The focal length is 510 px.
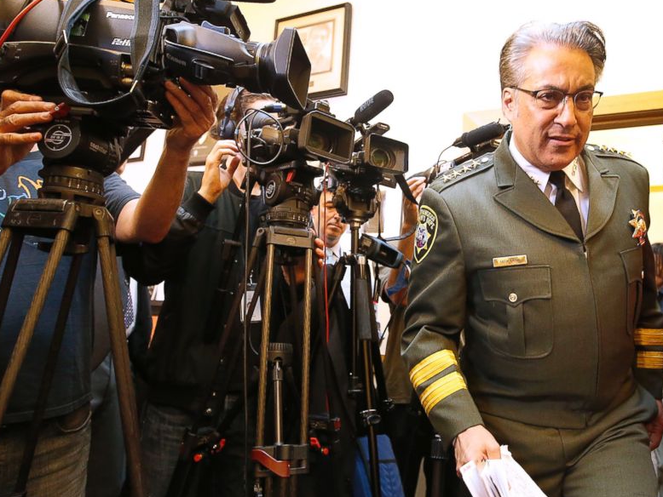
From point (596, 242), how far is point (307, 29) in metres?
2.46

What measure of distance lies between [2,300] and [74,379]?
0.92ft

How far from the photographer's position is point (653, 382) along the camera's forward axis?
116 cm

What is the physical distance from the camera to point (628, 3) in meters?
2.45

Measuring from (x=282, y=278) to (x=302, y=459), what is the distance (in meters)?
0.59

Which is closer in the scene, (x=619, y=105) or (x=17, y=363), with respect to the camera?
(x=17, y=363)

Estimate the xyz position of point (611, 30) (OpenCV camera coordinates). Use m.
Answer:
(1.31, -1.02, 2.45)

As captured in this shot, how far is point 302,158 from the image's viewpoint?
4.29 ft

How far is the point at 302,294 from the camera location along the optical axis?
1556 millimetres

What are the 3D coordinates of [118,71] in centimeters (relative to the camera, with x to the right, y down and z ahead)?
(-32, -26, 76)

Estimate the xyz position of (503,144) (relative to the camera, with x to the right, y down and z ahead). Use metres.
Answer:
(0.41, -0.25, 1.24)

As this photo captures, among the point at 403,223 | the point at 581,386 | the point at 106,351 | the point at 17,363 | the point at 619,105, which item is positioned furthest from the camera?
the point at 619,105

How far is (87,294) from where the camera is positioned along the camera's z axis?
1.01m

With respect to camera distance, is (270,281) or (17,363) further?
(270,281)

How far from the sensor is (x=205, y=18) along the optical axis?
90 centimetres

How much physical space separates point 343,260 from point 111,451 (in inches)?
32.8

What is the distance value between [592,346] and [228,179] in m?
0.95

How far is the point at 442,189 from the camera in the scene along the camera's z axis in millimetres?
1223

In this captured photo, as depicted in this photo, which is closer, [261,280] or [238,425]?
[261,280]

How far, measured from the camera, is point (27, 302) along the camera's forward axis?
89 cm

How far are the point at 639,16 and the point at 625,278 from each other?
6.31 feet

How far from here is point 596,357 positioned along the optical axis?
3.38ft

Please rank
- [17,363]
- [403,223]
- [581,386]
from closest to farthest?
[17,363] → [581,386] → [403,223]
